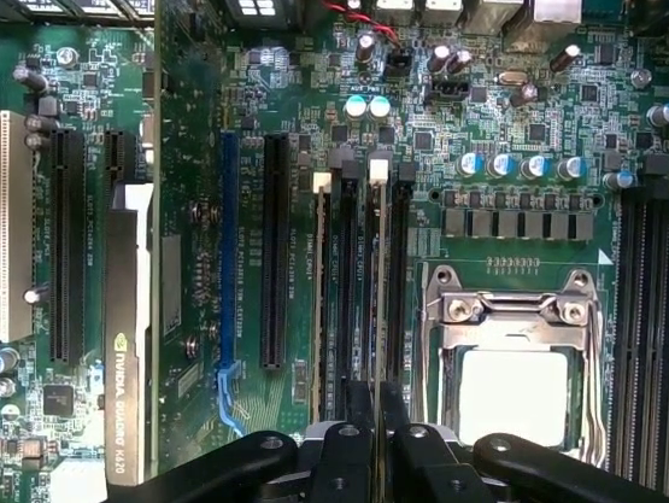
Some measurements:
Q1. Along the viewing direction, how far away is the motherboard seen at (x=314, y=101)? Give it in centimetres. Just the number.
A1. 18.8

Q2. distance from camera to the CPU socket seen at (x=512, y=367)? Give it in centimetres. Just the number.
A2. 18.5

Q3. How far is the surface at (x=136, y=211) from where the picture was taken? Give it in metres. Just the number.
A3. 0.120

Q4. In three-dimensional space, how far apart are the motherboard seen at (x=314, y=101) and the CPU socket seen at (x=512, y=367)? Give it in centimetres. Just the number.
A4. 13.1

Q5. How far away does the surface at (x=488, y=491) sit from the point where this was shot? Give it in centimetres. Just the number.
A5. 8.1

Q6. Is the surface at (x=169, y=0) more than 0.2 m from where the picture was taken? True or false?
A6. false

